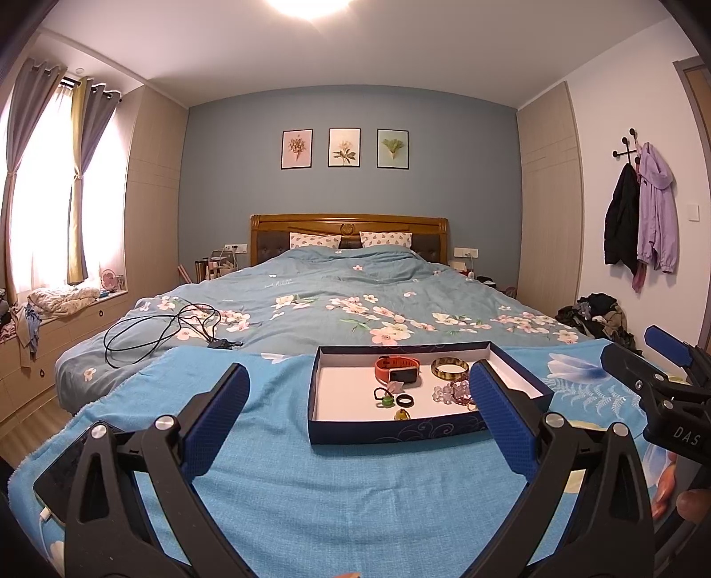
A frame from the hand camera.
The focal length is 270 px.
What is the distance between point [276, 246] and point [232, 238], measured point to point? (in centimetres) Around 52.2 cm
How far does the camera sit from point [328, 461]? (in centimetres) Around 21.9 cm
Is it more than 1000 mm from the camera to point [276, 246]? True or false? True
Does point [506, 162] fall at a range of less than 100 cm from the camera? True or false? False
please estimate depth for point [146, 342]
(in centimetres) Around 60.0 cm
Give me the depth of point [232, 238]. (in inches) Around 96.7 in
